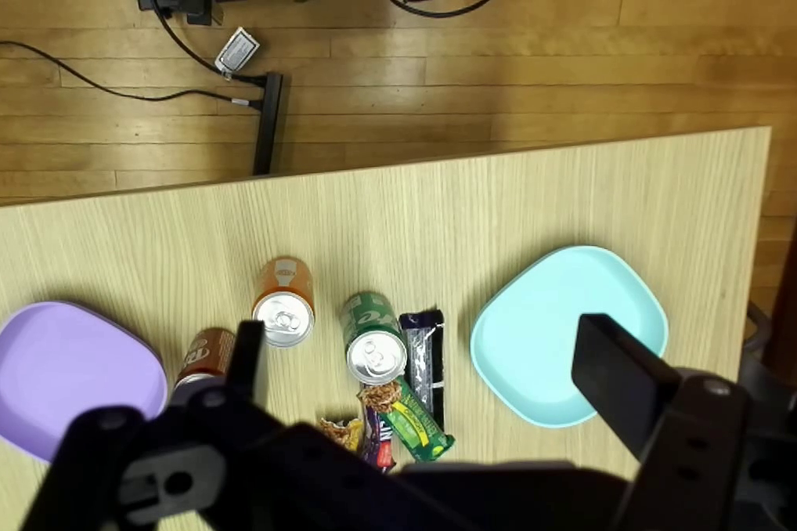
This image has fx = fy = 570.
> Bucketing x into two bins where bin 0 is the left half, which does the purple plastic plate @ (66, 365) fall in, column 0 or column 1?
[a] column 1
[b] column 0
[b]
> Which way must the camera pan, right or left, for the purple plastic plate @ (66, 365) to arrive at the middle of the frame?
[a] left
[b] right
[a]
